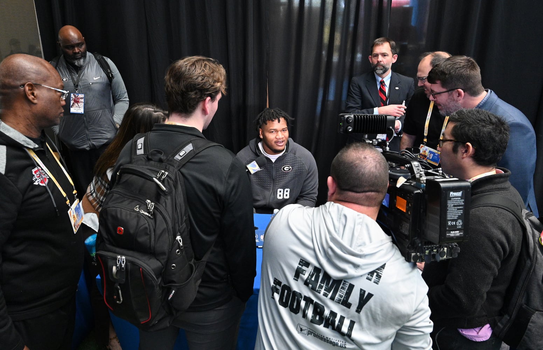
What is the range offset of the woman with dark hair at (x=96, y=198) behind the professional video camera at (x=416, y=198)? approx. 0.62 m
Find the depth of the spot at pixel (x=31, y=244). approx. 1.26 m
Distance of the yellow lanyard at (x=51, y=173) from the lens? approx. 1.33 m
